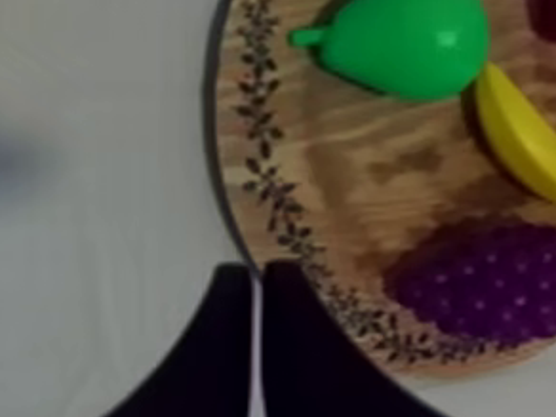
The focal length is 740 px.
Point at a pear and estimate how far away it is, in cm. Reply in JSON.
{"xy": [404, 40], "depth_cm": 35.3}
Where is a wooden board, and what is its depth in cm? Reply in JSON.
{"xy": [351, 168], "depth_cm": 40.6}
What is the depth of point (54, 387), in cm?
36.5
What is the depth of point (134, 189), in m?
0.374
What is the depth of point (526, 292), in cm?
38.2
